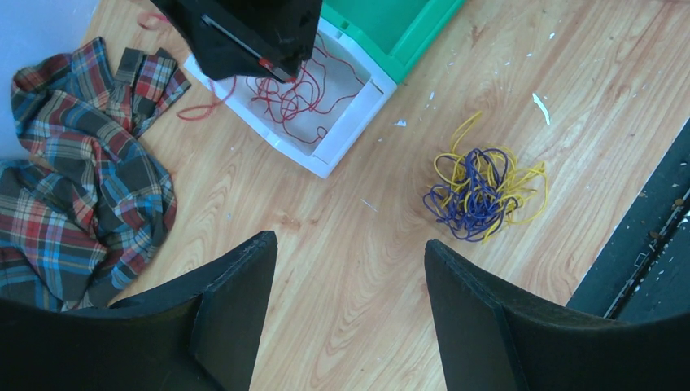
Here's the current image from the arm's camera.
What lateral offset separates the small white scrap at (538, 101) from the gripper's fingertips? Roughly 17.9 cm to the right for the small white scrap at (538, 101).
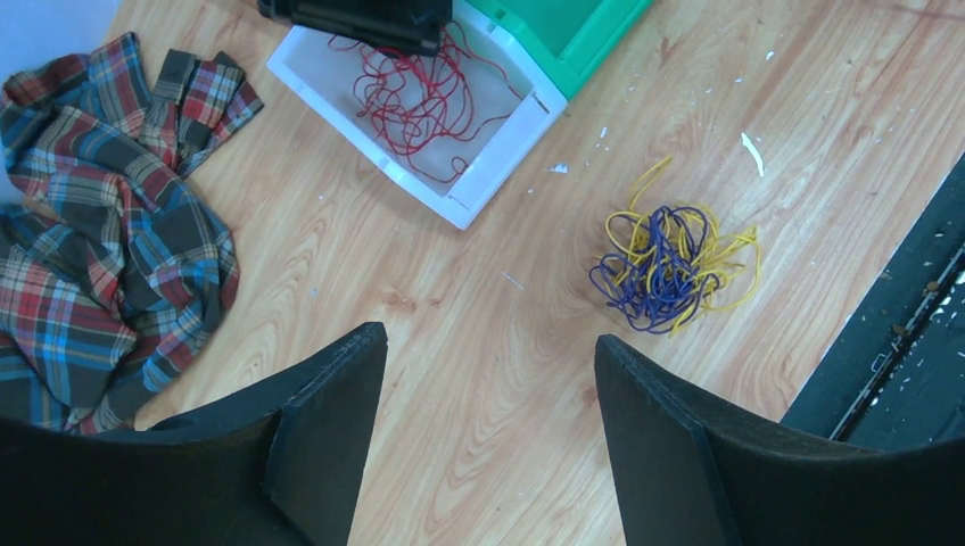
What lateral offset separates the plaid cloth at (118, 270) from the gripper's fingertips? Roughly 34.0 cm to the left for the plaid cloth at (118, 270).
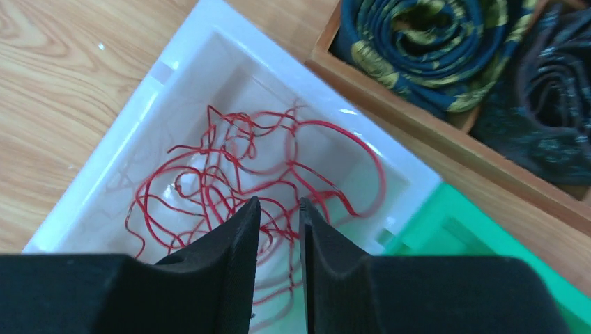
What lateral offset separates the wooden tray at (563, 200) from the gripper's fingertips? Roughly 15.6 cm to the right for the wooden tray at (563, 200).
